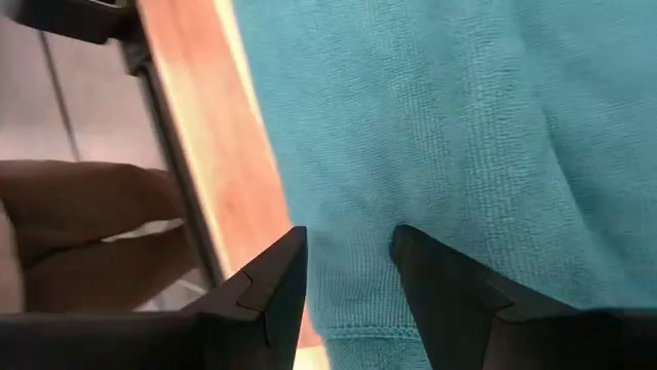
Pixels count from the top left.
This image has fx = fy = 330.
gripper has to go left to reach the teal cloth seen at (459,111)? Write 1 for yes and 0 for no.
0
